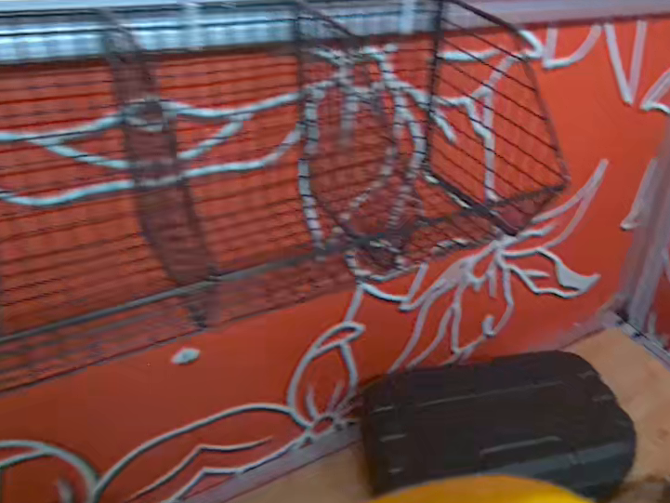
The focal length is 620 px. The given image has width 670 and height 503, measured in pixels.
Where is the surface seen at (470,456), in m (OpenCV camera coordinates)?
(0.118, 0.164, 0.517)

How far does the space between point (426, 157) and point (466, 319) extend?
0.722 feet

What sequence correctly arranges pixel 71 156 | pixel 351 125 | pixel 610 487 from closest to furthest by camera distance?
1. pixel 71 156
2. pixel 351 125
3. pixel 610 487

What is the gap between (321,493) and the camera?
22.73 inches

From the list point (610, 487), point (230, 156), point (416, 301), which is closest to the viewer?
point (230, 156)

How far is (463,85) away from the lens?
527mm

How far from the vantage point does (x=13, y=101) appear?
0.40 meters

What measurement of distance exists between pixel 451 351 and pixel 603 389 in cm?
17.6

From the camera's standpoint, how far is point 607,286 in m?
0.78

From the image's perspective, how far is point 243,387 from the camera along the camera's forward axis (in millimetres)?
579

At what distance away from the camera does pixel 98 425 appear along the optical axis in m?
0.53

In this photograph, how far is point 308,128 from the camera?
482 millimetres

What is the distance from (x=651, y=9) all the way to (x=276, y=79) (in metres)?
0.37

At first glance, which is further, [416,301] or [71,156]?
[416,301]

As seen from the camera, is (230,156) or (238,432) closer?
(230,156)

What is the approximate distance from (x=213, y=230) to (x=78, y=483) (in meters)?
0.23

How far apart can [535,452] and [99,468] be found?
362 mm

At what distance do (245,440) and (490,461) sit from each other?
9.15 inches

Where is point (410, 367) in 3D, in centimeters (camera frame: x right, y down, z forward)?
(8.6, 11.8, 67.2)

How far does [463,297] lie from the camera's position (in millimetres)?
658

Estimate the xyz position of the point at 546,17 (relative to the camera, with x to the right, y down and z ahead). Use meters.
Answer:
(0.179, -0.183, 0.505)

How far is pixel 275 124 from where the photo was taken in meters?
0.47
